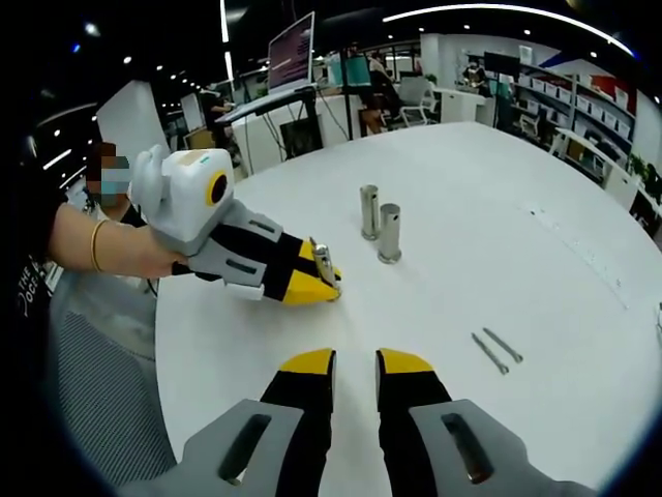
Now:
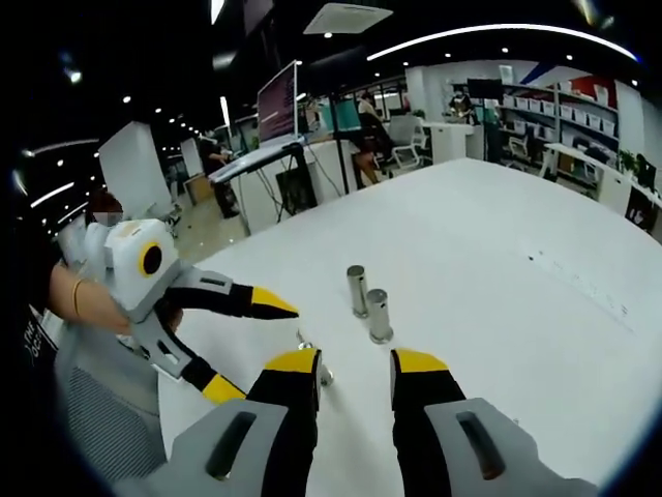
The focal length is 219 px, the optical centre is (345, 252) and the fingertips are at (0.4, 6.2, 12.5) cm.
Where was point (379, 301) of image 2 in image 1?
[392, 213]
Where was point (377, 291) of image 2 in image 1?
[390, 205]
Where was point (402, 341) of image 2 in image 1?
[410, 266]
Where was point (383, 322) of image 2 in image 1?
[393, 239]
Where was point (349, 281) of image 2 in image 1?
[361, 198]
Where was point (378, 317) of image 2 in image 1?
[388, 232]
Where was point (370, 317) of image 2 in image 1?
[379, 237]
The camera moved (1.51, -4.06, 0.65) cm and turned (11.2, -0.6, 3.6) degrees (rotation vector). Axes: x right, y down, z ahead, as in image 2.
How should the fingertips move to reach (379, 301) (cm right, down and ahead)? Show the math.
Same point in image 1: (392, 213)
Lens distortion: small
Corrected for the turn = (392, 213) rotated by (-11.2, 0.6, -3.6) degrees = (392, 253)
Shift in y = 253 - 301 = -48 px
Pixels from centre = 253 - 252 = 1 px
Depth = (focal length * move down - pixels from centre * move ahead) / shift = (219 * (-4.06) - 1 * 0.65) / (-48) = (-889.14 - 0.65) / (-48) = -889.79 / (-48) = 18.5 cm
Right of the camera: about 3.0 cm
Down from the camera: about 4.3 cm
From the fingertips = (right, down, depth) - fingertips = (3.0, 4.3, 18.5) - (0.4, 6.2, 12.5) = (2.6, -1.9, 6.0) cm
Would closing now pinch that exact spot? no
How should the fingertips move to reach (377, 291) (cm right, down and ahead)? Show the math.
Same point in image 1: (390, 205)
Lens distortion: small
Corrected for the turn = (390, 205) rotated by (-11.2, 0.6, -3.6) degrees = (390, 246)
Shift in y = 246 - 291 = -45 px
Pixels from centre = 246 - 252 = -6 px
Depth = (focal length * move down - pixels from centre * move ahead) / shift = (219 * (-4.06) - (-6) * 0.65) / (-45) = (-889.14 - (-3.9)) / (-45) = -885.24 / (-45) = 19.7 cm
Right of the camera = (x - centre x) * depth / focal length = (377 - 345) * 19.7 / 219 = 2.9 cm
Down from the camera = (y - centre y) * depth / focal length = (291 - 252) * 19.7 / 219 = 3.5 cm
From the fingertips = (right, down, depth) - fingertips = (2.9, 3.5, 19.7) - (0.4, 6.2, 12.5) = (2.5, -2.7, 7.2) cm
Would closing now pinch that exact spot? no
